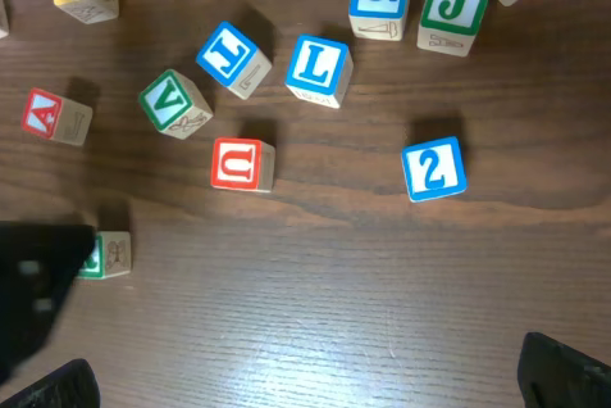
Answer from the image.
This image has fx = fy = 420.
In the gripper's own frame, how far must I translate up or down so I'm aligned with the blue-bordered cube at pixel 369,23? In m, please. The gripper should go 0.080 meters up.
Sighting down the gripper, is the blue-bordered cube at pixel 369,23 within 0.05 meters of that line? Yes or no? No
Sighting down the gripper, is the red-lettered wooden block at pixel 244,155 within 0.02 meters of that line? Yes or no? No
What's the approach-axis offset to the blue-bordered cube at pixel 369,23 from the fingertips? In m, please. Close to 0.190 meters.
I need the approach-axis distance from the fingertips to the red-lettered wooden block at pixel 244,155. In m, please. Approximately 0.172 meters.
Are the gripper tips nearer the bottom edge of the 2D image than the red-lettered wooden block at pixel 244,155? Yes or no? Yes.
